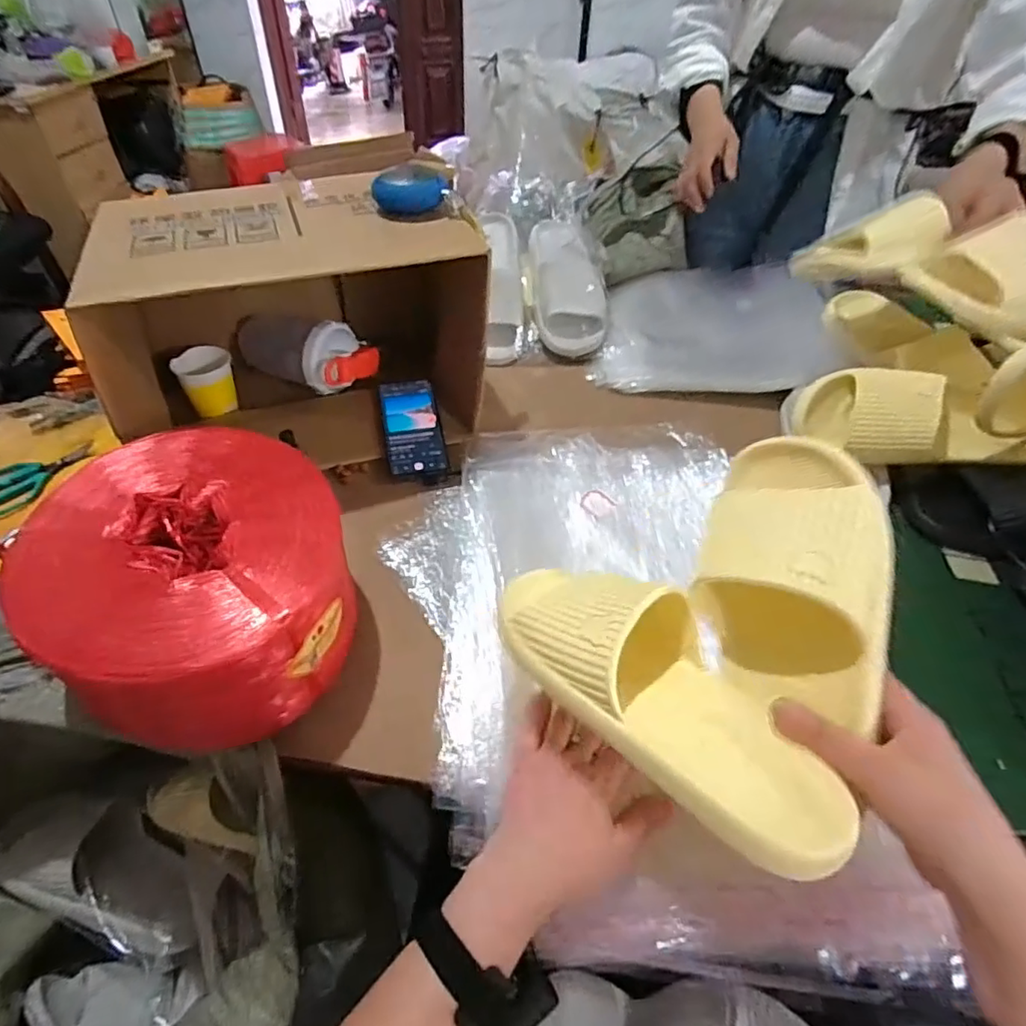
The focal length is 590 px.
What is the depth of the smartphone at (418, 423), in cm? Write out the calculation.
Edge pixels: (408, 381), (421, 478)
Real size across the view ≈ 12.6 cm
Apparent size = sqrt((421 - 408)^2 + (478 - 381)^2) = 98 px
Depth = focal length * real size / apparent size = 590 * 12.6 / 98 = 75.9 cm
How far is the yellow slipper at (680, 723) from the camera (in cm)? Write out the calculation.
Edge pixels: (519, 576), (853, 853)
Real size across the view ≈ 29.4 cm
Apparent size = sqrt((853 - 519)^2 + (853 - 576)^2) = 434 px
Depth = focal length * real size / apparent size = 590 * 29.4 / 434 = 40.0 cm
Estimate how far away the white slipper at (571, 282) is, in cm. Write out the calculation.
Edge pixels: (557, 219), (577, 360)
Real size across the view ≈ 22.7 cm
Apparent size = sqrt((577 - 557)^2 + (360 - 219)^2) = 142 px
Depth = focal length * real size / apparent size = 590 * 22.7 / 142 = 94.3 cm
